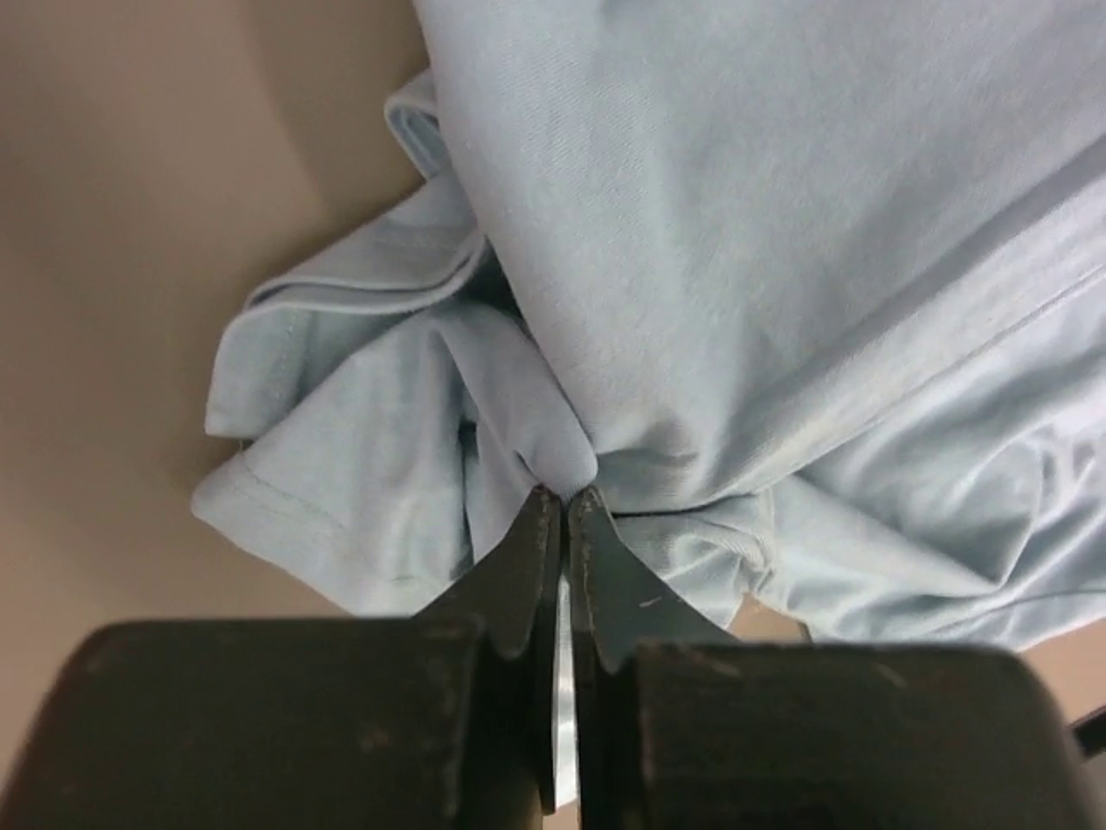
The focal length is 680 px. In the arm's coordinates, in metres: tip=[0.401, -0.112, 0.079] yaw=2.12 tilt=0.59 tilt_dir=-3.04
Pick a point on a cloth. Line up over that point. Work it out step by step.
Cloth: pixel (750, 267)
Where the gripper would land: (518, 421)
Gap right in the image ≈ 0.054 m
Gap up in the image ≈ 0.046 m
Image right, in the arm's axes = (cos(yaw), sin(yaw)) = (cos(2.12), sin(2.12)) = (-0.522, 0.853)
Image up, in the arm's axes = (-sin(yaw), cos(yaw)) = (-0.853, -0.522)
Move = gap right · image right + gap up · image up = 0.054 · (-0.522, 0.853) + 0.046 · (-0.853, -0.522) = (-0.067, 0.022) m
New position = tip + move = (0.401, -0.112) + (-0.067, 0.022) = (0.334, -0.090) m
Distance to move = √((-0.067)² + 0.022²) = 0.071 m
Lined up before moving (within 0.02 m)? 0.071 ≥ 0.02, so no
